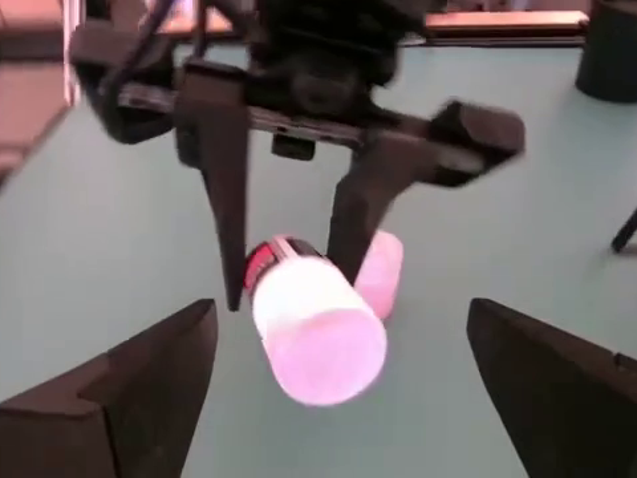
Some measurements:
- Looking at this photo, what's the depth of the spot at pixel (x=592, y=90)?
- around 0.502 metres
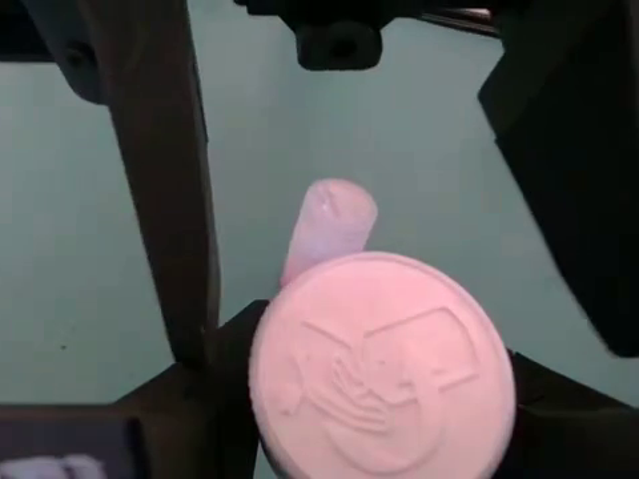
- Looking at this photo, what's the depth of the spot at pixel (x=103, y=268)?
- around 0.197 metres
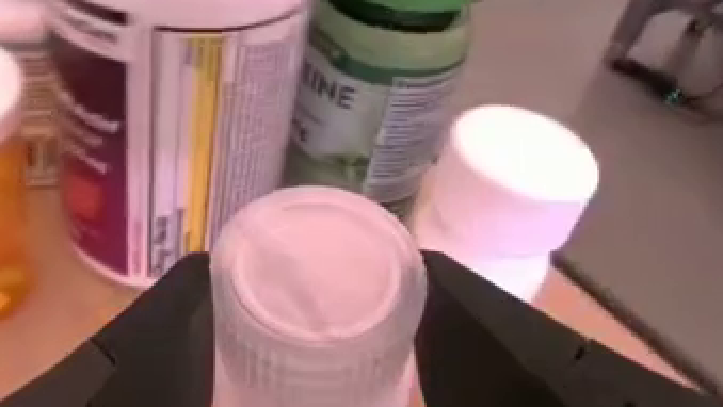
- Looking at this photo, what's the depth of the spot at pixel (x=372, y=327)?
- around 0.081 metres
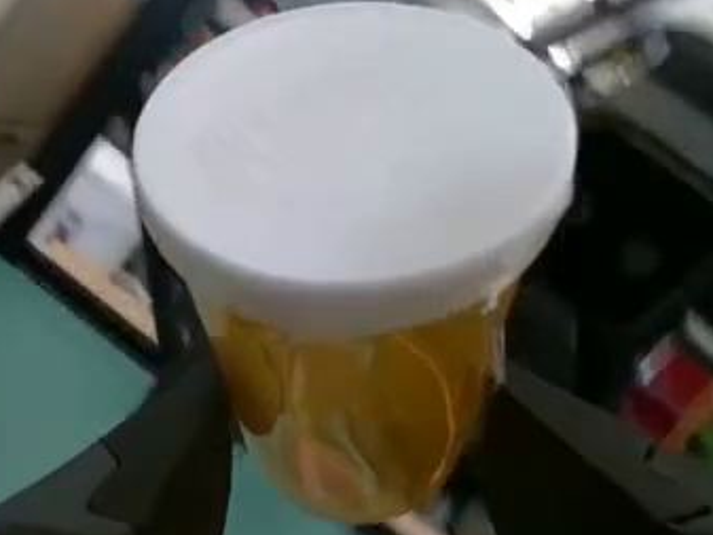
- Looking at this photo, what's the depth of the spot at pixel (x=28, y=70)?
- around 3.075 metres
